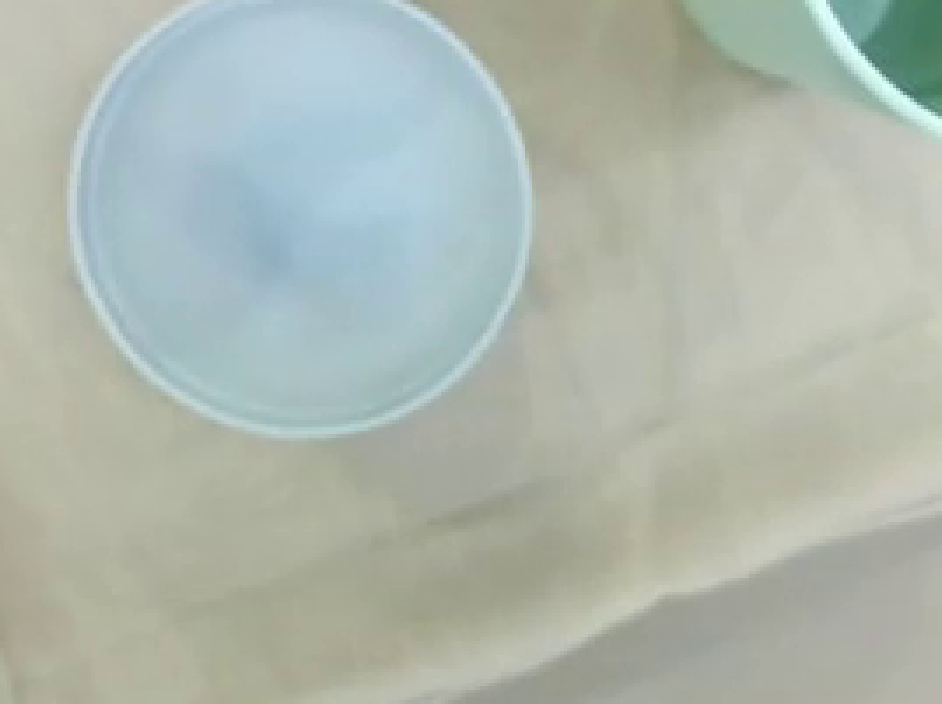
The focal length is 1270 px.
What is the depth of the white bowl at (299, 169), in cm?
34.0
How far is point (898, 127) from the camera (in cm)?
36.1
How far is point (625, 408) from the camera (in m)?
0.377
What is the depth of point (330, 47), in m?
0.336
